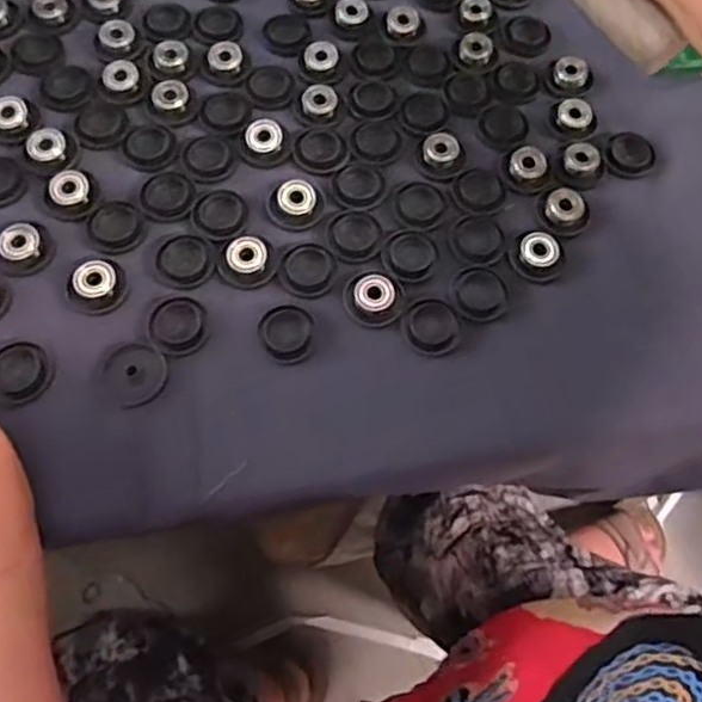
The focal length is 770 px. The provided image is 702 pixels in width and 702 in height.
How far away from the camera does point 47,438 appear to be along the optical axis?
1.331 feet

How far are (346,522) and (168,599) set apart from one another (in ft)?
0.803

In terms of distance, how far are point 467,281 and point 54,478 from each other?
23.8cm

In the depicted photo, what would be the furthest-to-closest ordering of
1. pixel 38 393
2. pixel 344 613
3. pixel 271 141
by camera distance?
pixel 344 613, pixel 271 141, pixel 38 393

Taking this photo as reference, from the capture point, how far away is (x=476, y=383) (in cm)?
42.5

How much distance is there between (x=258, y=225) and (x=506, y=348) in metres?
0.158

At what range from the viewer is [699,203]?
1.514 ft

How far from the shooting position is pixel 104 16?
502 millimetres

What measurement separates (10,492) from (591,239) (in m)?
0.336

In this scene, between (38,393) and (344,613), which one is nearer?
(38,393)

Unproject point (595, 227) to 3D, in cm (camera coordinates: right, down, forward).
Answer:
(14.7, -7.6, 45.2)

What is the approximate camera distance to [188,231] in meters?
0.442

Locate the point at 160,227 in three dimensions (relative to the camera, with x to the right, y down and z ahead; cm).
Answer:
(-10.9, -7.4, 44.4)

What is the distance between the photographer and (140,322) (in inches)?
16.74

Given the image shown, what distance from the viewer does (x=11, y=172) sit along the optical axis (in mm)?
455

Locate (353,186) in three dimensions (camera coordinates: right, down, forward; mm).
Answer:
(3, -100, 453)

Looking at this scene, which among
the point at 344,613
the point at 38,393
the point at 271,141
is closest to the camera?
the point at 38,393

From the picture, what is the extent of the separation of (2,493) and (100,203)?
169 millimetres

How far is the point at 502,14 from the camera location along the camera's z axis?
508 millimetres

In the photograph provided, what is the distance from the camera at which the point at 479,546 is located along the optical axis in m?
0.485

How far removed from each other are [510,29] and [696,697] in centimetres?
40.8
